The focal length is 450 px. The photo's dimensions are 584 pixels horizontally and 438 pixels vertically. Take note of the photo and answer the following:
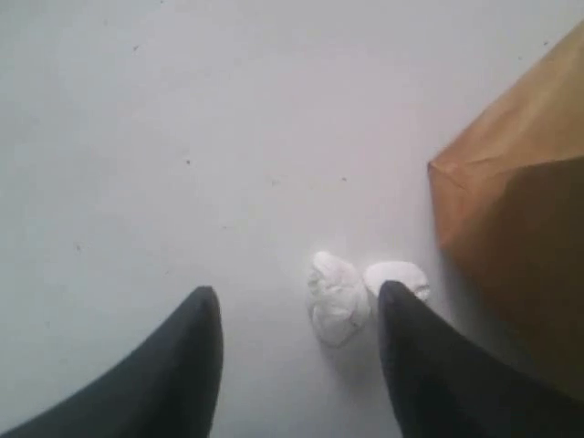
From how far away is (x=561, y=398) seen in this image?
2.66 inches

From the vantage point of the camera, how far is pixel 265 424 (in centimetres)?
14.7

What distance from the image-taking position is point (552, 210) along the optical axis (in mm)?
118

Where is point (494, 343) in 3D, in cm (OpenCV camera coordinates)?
(7.5, 5.3, 16.8)

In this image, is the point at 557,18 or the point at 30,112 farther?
the point at 557,18

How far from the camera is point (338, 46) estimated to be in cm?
16.7

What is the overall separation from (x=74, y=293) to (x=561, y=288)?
0.458 feet

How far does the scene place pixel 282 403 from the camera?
5.85 inches

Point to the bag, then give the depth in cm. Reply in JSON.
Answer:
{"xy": [511, 210], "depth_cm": 13.0}

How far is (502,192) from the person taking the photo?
0.133 metres

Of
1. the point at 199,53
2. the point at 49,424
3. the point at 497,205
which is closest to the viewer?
the point at 49,424

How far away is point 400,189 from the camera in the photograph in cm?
16.6

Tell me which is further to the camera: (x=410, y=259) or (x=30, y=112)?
(x=410, y=259)

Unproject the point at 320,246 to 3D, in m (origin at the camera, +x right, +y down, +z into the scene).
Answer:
(0.010, 0.017, 0.157)

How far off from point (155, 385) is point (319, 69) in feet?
0.404

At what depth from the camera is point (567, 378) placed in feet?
0.456

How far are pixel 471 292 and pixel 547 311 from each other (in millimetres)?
38

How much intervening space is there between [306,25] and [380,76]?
0.033m
